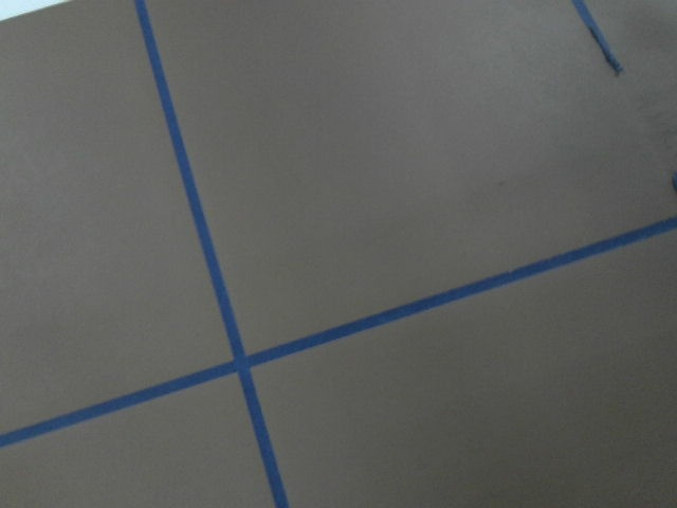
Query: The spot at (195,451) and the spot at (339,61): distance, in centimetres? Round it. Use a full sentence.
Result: The distance from the spot at (195,451) to the spot at (339,61) is 36 centimeters.
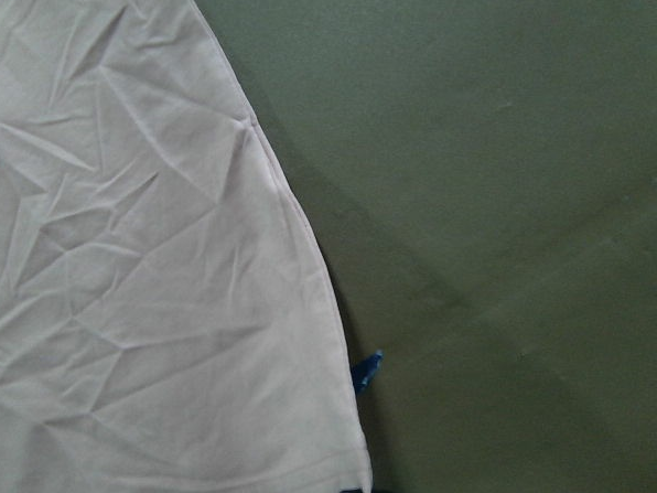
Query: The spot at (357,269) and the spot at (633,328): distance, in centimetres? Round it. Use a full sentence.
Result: The distance from the spot at (357,269) to the spot at (633,328) is 10 centimeters.
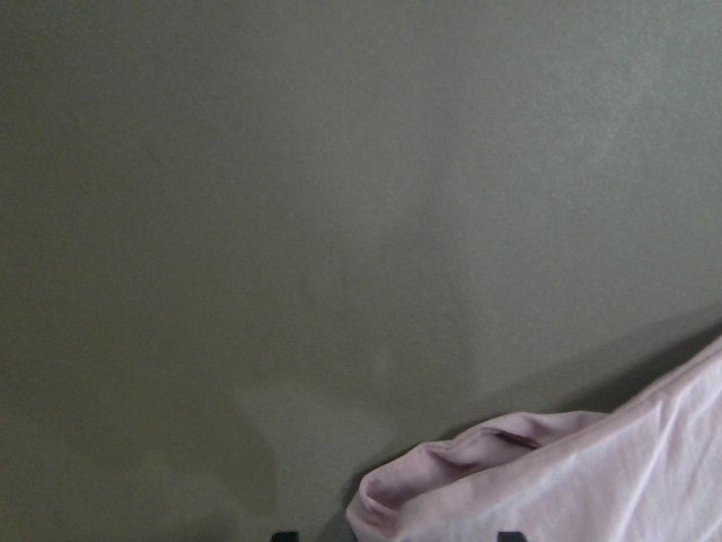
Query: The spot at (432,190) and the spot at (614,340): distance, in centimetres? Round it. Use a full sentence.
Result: The distance from the spot at (432,190) to the spot at (614,340) is 9 centimeters.
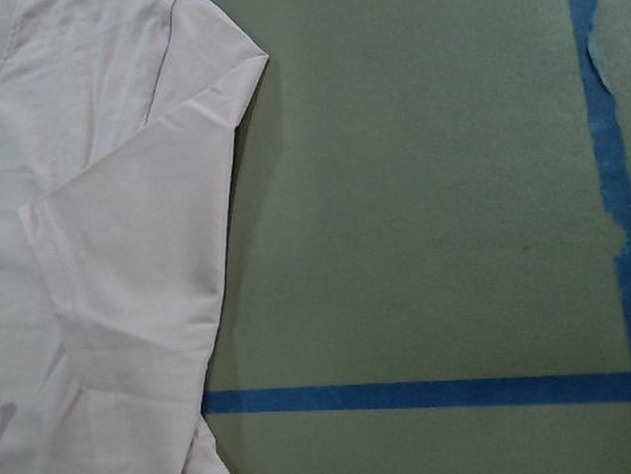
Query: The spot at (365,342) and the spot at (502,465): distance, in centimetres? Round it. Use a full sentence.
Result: The distance from the spot at (365,342) to the spot at (502,465) is 7 centimeters.
